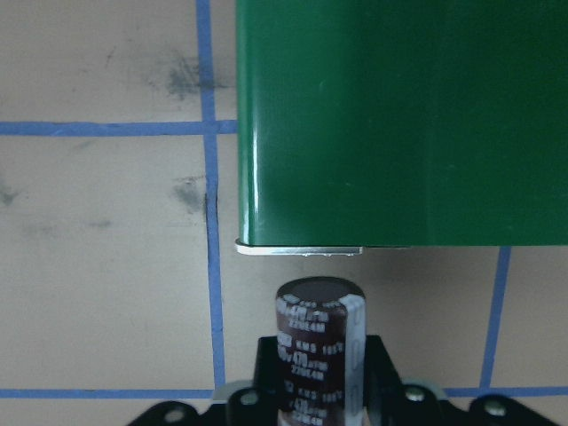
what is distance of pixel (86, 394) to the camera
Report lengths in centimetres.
37.4 cm
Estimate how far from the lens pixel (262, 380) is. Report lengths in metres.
0.125 m
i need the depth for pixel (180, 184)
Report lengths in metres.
0.325 m
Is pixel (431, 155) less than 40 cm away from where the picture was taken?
yes
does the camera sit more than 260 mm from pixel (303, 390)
no
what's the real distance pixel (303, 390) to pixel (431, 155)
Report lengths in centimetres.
17.3 cm
